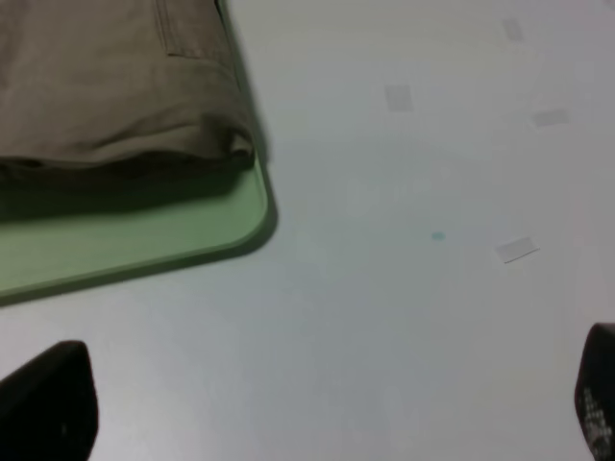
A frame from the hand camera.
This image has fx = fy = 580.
Query: Point (146, 151) or point (144, 17), which one's closer?
Result: point (146, 151)
Query: Distance between point (74, 247) and point (144, 17) please
Result: around 17.9 centimeters
Query: In this picture, how far from the camera is point (307, 383)?
Result: around 35.1 centimeters
Query: Checking: how far is point (74, 247) from my camera right now?
Result: around 40.4 centimeters
Query: hey which is further back, point (140, 216) or point (538, 434)
Result: point (140, 216)
Query: I'd like the distance from the camera to point (172, 248).
Result: around 40.1 centimeters
Query: How far do you reckon point (538, 434) is from point (172, 248)?
Result: around 25.4 centimeters
